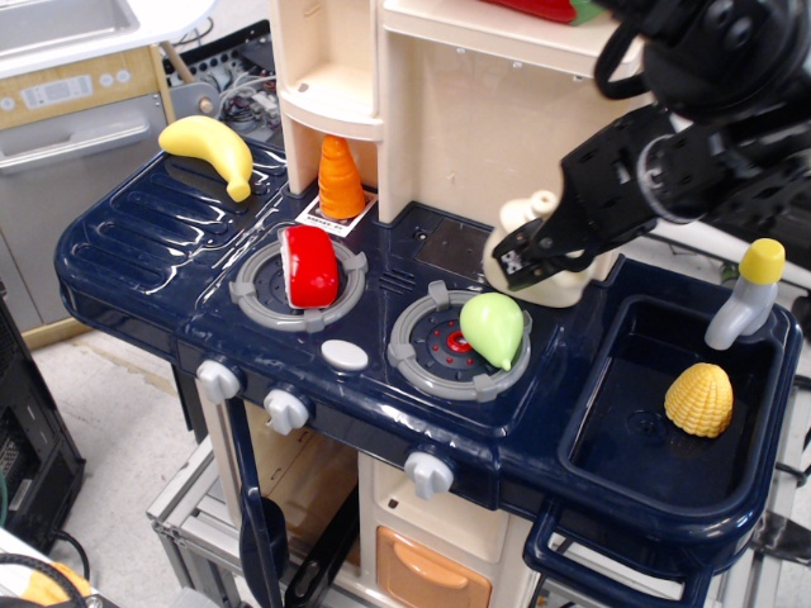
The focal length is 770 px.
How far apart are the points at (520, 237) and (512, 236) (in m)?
0.006
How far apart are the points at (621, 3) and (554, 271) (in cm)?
17.5
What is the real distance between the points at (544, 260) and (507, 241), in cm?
2.7
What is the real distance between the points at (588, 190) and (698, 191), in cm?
6.1
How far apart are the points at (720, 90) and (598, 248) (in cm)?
21.9
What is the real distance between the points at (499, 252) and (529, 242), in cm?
3.1
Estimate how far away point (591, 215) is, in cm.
37.1
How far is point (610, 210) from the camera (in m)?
0.362
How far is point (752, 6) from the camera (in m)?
0.202
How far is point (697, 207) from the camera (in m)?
0.337
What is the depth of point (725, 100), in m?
0.226
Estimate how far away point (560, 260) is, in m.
0.375
